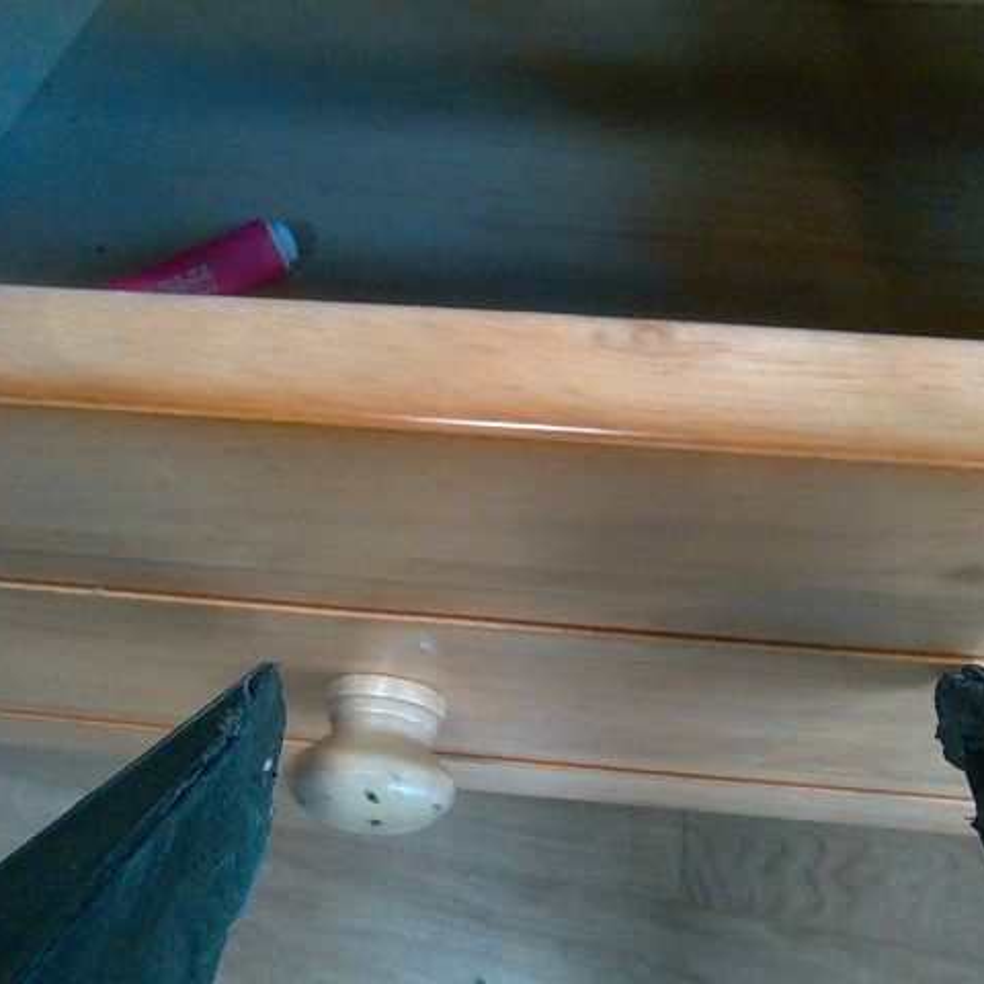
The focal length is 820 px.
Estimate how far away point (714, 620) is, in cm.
8.8
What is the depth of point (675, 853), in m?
0.41
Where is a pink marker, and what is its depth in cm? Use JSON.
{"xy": [203, 259], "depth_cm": 22.4}
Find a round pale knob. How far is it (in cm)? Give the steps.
Position in the image: (374, 753)
Edges: (371, 675), (371, 833)
Span in pixels = 833 - 675 = 158 px
True span: about 2.1 cm
Distance from the camera = focal length * true span / span in pixels = 820 * 2.1 / 158 = 10.9 cm
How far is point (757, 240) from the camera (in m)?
0.23
